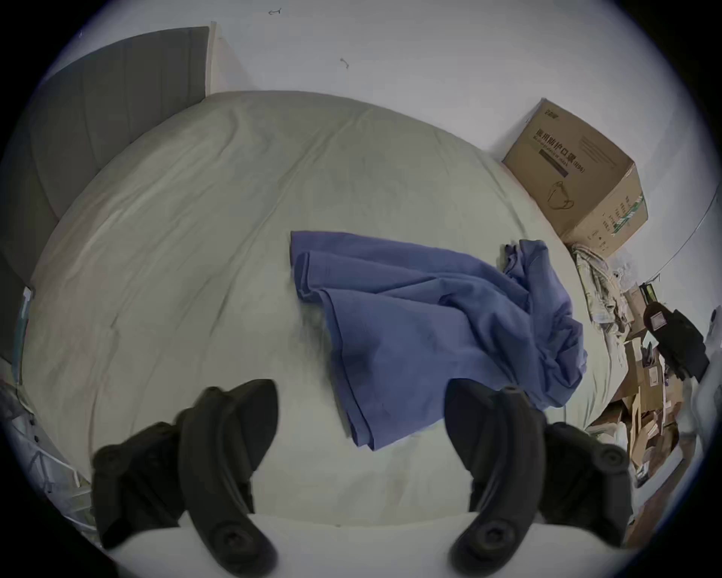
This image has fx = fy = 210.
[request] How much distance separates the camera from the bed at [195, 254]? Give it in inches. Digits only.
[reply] 6.6
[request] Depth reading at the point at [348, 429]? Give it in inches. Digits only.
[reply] 5.4
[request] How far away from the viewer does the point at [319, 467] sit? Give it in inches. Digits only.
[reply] 4.6
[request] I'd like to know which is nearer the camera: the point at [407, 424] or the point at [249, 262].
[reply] point at [407, 424]
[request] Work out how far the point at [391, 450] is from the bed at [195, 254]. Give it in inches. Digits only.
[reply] 9.8
